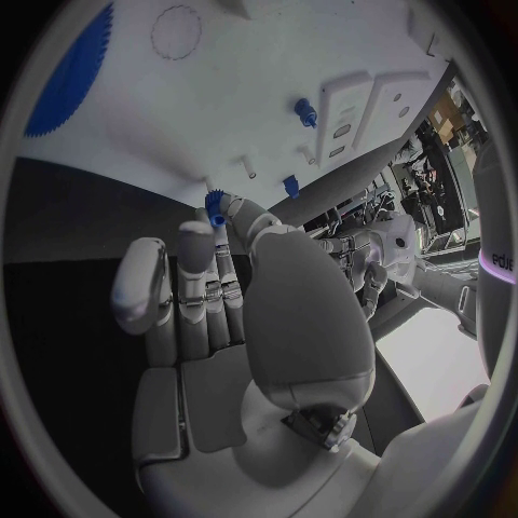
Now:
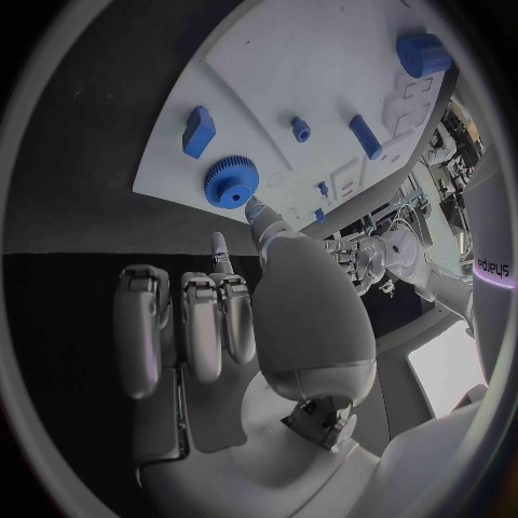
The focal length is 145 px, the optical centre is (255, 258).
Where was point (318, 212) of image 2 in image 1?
[289, 181]
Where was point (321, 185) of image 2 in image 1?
[302, 105]
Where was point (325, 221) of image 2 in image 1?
[295, 205]
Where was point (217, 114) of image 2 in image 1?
out of view
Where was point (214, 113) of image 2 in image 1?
out of view
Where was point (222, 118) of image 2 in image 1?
out of view
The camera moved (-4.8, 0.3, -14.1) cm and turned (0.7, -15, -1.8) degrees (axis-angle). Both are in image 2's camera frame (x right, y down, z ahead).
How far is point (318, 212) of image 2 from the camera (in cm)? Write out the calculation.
In image 1: (289, 181)
Lens distortion: too large to triangulate
Depth by eye ~ 31.1 cm
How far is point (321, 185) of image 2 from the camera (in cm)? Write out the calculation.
In image 1: (302, 105)
Lens distortion: too large to triangulate
Depth by eye ~ 21.7 cm
